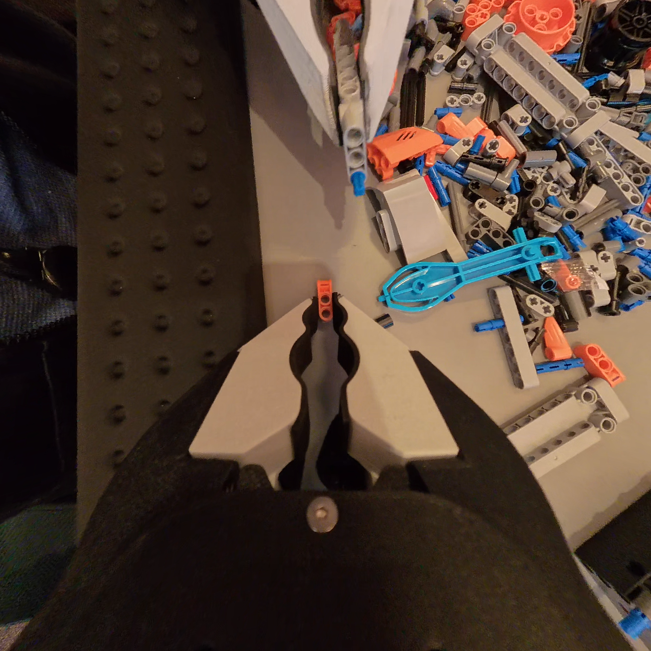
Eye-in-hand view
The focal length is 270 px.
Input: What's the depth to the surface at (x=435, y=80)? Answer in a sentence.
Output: The depth is 0.170 meters.
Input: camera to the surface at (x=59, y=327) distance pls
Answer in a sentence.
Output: It's roughly 0.146 meters from the lens.
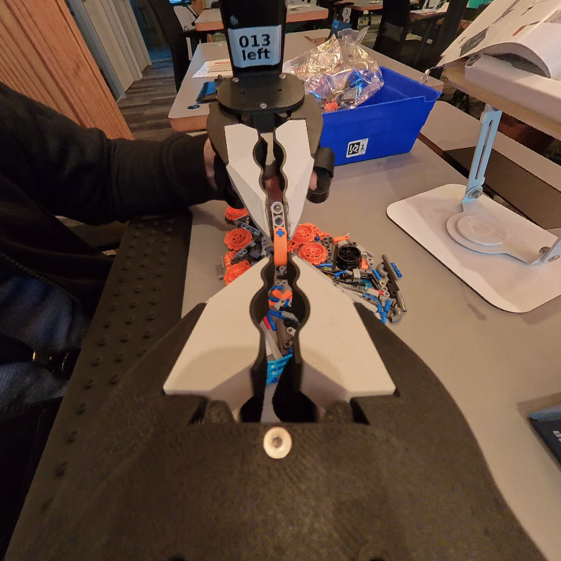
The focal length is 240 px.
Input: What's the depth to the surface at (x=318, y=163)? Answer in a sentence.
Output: The depth is 0.189 meters.
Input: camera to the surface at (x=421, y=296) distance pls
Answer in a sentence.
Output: It's roughly 0.286 meters from the lens.
